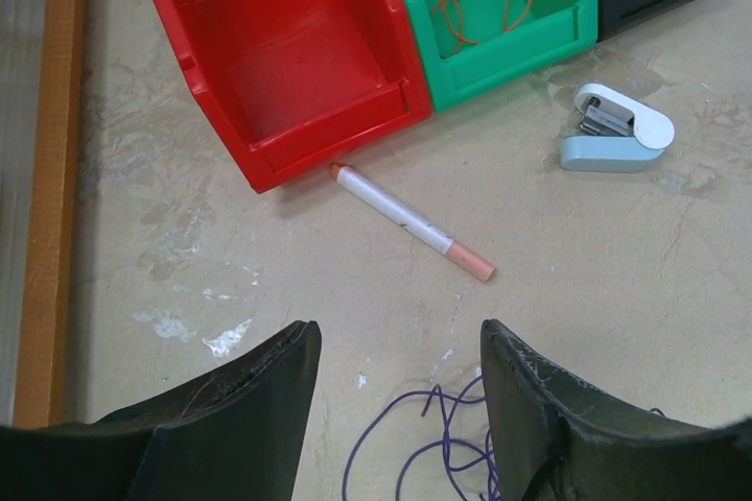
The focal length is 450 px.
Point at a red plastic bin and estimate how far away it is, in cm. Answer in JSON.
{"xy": [302, 68], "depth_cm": 31.5}
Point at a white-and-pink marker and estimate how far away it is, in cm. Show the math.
Location: (373, 195)
Endpoints: (332, 167), (490, 275)
Size in pixels = √((490 − 332)² + (275 − 167)²) = 191 px
True size ≈ 12.2 cm
Distance from the camera = focal length × true size / size in pixels = 450 × 12.2 / 191 = 28.7 cm
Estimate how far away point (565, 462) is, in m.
0.07
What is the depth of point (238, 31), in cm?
31.9
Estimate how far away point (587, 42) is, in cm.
29.1
